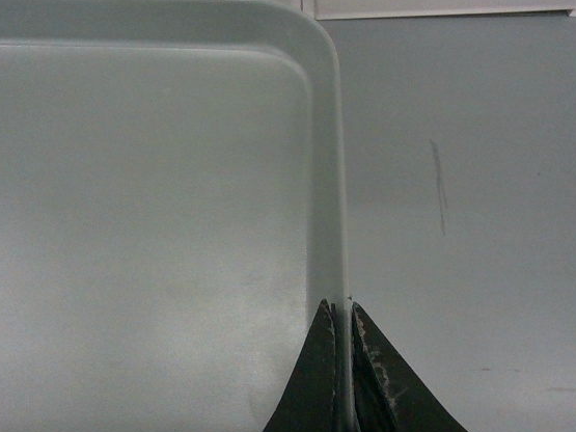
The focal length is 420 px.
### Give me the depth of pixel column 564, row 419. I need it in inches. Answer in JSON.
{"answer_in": 31.7}

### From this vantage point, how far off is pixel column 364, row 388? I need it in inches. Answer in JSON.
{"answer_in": 3.0}

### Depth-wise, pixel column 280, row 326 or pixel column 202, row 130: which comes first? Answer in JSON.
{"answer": "pixel column 280, row 326"}

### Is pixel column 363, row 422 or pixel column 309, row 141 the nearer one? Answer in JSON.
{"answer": "pixel column 363, row 422"}

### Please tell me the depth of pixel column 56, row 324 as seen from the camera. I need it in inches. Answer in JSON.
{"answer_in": 4.2}

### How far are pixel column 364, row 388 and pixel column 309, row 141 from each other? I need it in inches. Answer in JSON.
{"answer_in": 3.3}

